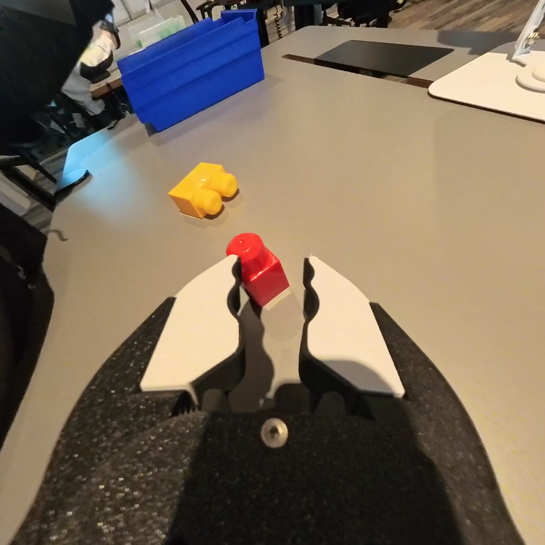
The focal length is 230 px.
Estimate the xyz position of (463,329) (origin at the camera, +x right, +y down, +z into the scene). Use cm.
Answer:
(12.1, 3.6, 14.6)

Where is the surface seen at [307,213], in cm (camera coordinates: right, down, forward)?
(3.7, -6.3, 24.1)

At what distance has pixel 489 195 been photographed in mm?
196

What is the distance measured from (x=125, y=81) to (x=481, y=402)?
62.9cm

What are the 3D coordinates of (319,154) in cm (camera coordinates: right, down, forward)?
(6.0, -15.2, 29.4)

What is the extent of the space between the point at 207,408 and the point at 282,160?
315 mm

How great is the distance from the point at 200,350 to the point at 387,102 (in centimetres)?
40.7

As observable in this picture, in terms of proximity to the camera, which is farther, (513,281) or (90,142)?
(90,142)

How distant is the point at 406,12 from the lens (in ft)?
9.712

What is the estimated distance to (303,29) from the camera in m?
0.661

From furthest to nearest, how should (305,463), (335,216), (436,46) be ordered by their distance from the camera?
(436,46)
(335,216)
(305,463)

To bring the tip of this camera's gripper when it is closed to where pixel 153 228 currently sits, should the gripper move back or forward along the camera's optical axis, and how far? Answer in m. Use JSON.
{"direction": "forward", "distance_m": 0.155}

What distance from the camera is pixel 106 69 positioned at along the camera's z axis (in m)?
1.458

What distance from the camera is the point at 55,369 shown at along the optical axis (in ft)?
0.691

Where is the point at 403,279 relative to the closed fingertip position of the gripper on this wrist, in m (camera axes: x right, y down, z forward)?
(0.100, 0.016, 0.031)

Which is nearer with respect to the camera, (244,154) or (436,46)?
(244,154)

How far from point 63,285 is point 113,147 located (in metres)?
0.396

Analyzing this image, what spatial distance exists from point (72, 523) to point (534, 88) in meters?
0.448

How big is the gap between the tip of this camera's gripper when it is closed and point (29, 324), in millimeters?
299

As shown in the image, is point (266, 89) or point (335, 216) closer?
point (335, 216)

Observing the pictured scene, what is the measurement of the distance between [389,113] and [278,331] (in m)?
0.325

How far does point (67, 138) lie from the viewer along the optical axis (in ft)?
10.720

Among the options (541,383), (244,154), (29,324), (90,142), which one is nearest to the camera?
(541,383)

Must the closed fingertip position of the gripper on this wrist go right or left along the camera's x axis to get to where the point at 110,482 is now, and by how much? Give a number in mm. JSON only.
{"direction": "left", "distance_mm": 29}

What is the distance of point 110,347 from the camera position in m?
0.209

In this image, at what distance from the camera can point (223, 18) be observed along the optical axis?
0.551 m

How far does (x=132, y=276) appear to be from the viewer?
0.256 metres
